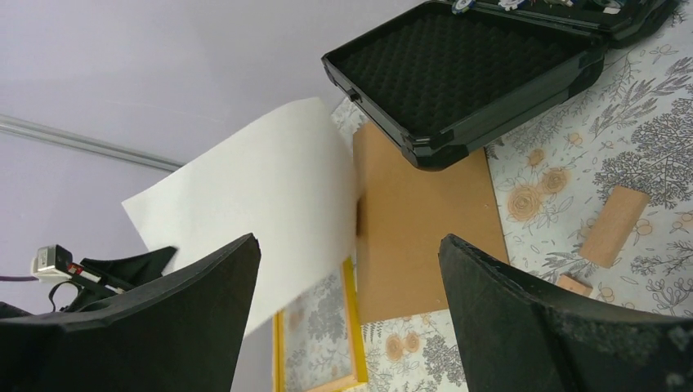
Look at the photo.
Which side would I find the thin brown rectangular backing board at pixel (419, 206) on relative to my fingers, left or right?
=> Right.
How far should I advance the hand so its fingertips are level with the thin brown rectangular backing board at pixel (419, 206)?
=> 27.0 cm.
